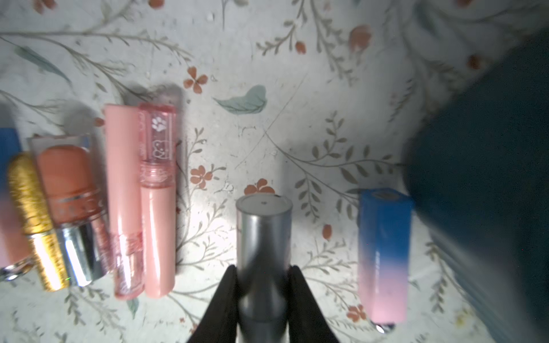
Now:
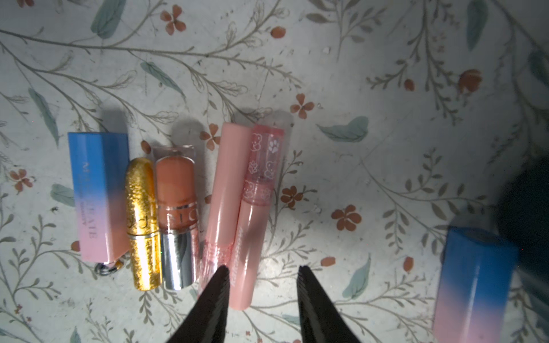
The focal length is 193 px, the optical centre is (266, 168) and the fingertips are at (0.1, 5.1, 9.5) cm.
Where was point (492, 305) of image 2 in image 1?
[396, 261]
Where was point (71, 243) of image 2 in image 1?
out of view
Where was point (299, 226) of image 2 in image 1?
[214, 206]
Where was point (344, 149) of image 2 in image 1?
[246, 122]
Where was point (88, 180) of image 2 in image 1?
out of view
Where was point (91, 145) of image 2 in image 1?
out of view
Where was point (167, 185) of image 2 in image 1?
[52, 177]
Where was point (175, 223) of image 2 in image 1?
[66, 216]
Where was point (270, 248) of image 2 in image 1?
[189, 232]
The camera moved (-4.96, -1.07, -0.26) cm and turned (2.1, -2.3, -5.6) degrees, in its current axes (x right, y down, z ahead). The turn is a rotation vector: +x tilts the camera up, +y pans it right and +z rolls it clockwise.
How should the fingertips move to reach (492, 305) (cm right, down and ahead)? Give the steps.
In image 1: (396, 261)
Lens distortion: small
With the camera's turn undone = (396, 261) rotated by (-2.1, 2.3, 5.6) degrees = (400, 286)
Parallax in x = 400 - 492 = -92 px
Pixels from centre = 400 - 266 = 134 px
Depth = (focal length × move right - pixels from centre × move ahead) / parallax = (193 × (-4.96) - 134 × (-0.26)) / (-92) = (-957.28 - (-34.84)) / (-92) = -922.44 / (-92) = 10.0 cm
Right of the camera ≈ 11.7 cm
Down from the camera ≈ 6.6 cm
Offset = (right, down, depth) - fingertips = (11.7, 6.6, 10.0) - (0.1, 5.1, 9.5) = (11.6, 1.5, 0.5) cm
Between the fingers? no
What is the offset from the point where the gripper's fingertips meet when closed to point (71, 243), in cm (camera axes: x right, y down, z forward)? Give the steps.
In image 1: out of view, so can't triangulate
Depth by eye ≈ 13.3 cm
Right of the camera ≈ -13.5 cm
Down from the camera ≈ 4.8 cm
Offset = (right, down, depth) - fingertips = (-13.5, 4.8, 13.3) - (0.1, 5.1, 9.5) = (-13.6, -0.3, 3.8) cm
Between the fingers? no
